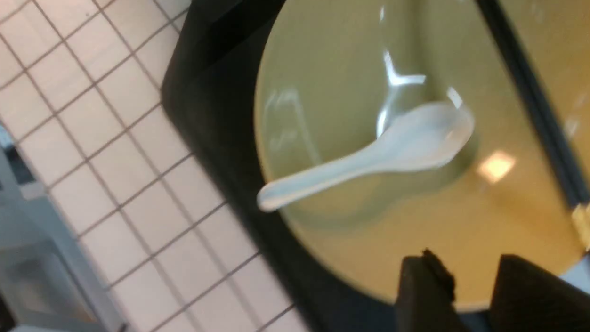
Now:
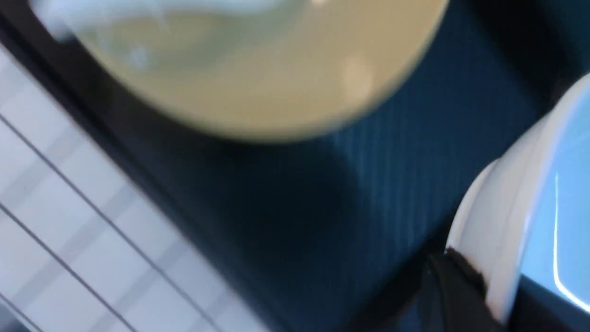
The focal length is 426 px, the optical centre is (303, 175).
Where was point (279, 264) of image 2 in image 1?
out of view
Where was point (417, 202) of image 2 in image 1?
out of view
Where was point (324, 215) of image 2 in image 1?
out of view
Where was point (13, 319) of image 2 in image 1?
out of view
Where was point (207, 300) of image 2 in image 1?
out of view
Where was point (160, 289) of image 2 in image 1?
out of view
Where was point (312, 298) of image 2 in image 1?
out of view
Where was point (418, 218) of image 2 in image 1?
out of view
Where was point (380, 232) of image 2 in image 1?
out of view
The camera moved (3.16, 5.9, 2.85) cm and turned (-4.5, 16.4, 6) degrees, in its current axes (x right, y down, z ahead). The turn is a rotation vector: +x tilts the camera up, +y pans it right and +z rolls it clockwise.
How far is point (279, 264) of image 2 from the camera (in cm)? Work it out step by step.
Match in image 1: out of view, so can't triangulate
Depth by eye ≈ 30.0 cm
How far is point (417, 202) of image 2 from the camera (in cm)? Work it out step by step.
Match in image 1: out of view, so can't triangulate
Depth by eye ≈ 31.6 cm
